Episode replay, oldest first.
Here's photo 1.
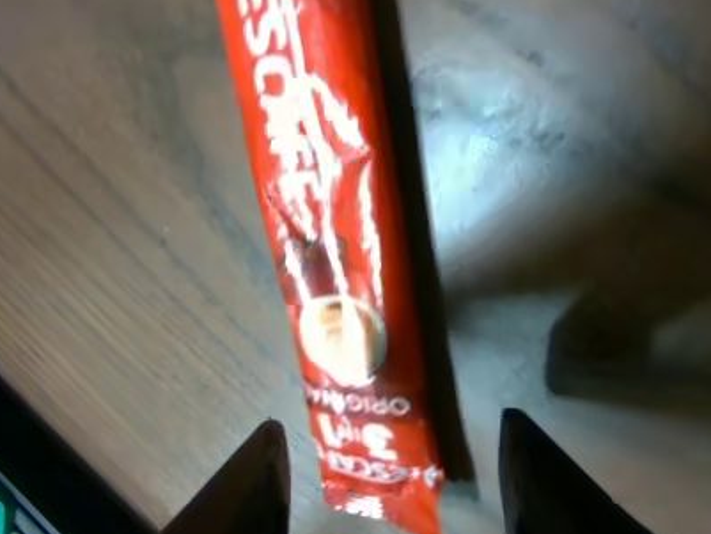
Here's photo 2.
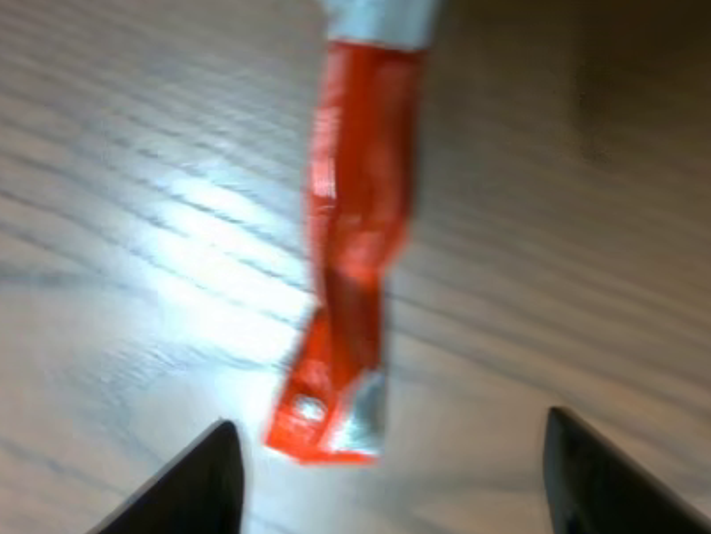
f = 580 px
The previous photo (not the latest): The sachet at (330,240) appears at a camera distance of 0.101m.
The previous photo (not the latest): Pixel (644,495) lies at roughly 0.100m from the camera.
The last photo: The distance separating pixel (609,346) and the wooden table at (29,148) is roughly 0.162m.
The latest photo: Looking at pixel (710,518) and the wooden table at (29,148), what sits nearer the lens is the wooden table at (29,148).
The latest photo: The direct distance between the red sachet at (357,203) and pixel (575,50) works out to 0.061m.
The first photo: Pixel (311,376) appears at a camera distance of 0.118m.
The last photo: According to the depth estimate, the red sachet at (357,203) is 0.125m from the camera.
